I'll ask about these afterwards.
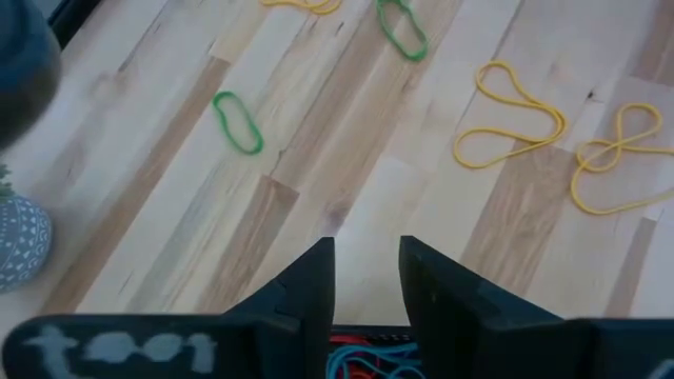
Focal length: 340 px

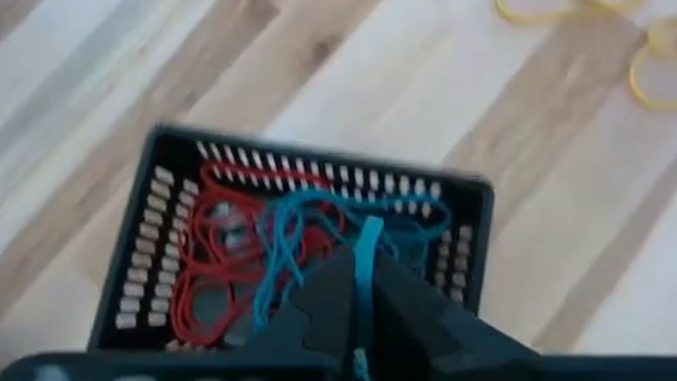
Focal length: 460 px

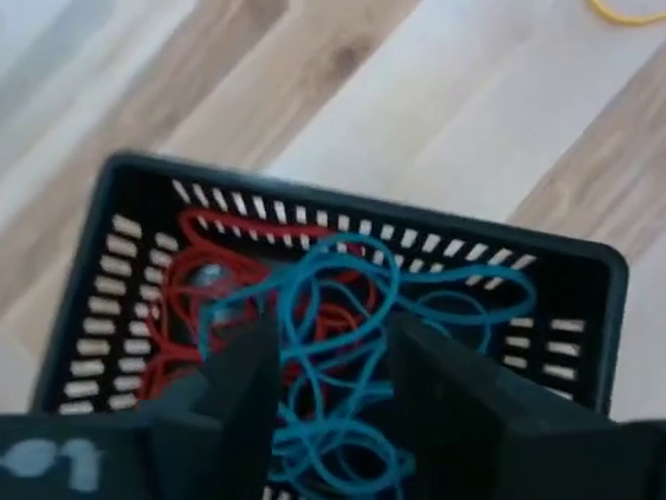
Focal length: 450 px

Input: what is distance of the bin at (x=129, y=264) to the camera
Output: 15.0 cm
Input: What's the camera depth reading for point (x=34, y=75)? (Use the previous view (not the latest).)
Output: 27.6 cm
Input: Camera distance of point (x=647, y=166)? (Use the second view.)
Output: 24.5 cm
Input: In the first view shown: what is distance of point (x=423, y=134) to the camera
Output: 27.2 cm
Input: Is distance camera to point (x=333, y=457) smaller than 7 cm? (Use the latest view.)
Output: no
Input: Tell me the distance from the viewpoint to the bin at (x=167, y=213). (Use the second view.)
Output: 22.3 cm
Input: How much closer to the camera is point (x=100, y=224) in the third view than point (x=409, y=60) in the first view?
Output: 15.9 cm
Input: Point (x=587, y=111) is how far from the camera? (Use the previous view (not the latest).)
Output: 25.3 cm
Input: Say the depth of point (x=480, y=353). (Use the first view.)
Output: 5.9 cm
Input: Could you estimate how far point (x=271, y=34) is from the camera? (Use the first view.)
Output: 33.6 cm
